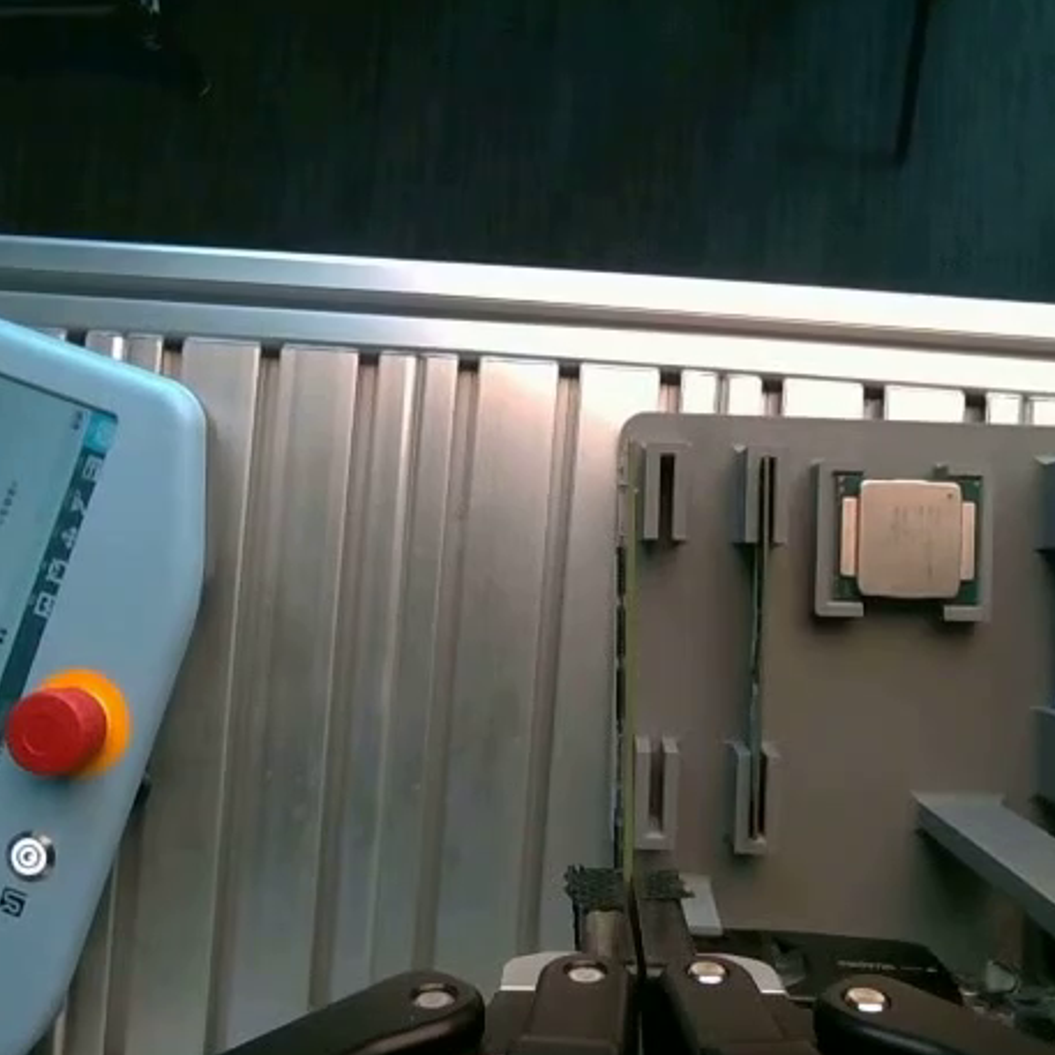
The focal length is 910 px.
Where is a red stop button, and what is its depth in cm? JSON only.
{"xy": [56, 726], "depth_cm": 29.9}
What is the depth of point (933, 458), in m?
0.348
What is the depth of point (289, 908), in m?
0.353
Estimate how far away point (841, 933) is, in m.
0.339
